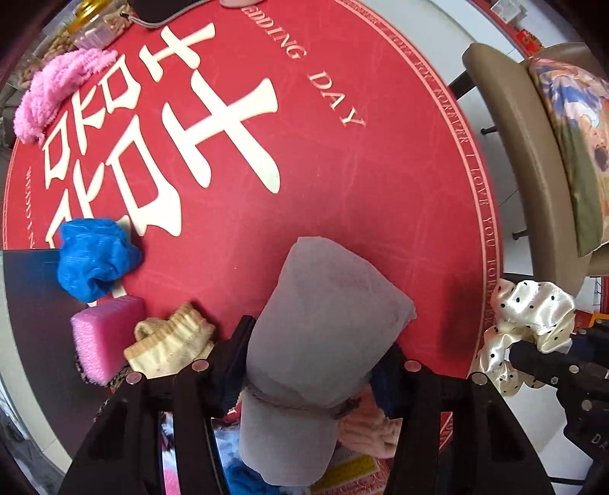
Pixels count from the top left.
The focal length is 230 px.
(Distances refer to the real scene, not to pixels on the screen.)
Q: Now find how far pixel (302, 342) is from pixel (173, 245).
A: Best guess: 13.0 cm.
Q: How far from the camera would you say pixel (302, 342) is?
A: I'd estimate 7.9 cm.
Q: Does pixel (242, 286) appear deeper in the image than pixel (463, 102)?
A: No.
